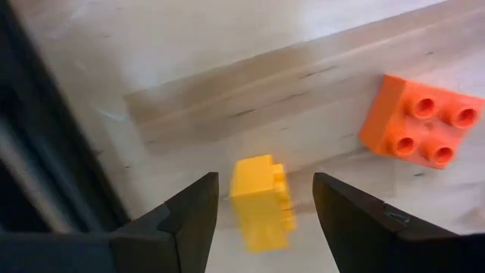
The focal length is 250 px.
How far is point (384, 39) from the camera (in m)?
0.103
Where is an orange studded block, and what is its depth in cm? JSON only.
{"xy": [421, 117], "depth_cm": 9.5}
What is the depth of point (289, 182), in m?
0.135
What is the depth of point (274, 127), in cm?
12.3
